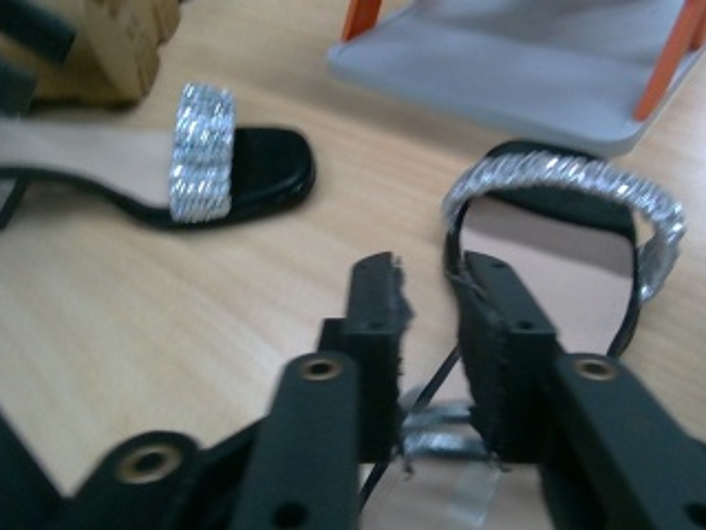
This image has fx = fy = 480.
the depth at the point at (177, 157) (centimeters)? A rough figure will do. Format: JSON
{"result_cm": 26}
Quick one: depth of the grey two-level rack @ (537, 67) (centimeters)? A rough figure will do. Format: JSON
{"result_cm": 33}
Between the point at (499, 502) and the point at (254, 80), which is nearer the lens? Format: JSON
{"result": "point at (499, 502)"}
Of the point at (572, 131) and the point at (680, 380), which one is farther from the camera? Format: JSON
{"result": "point at (572, 131)"}
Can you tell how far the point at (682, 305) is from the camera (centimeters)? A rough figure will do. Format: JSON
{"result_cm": 20}
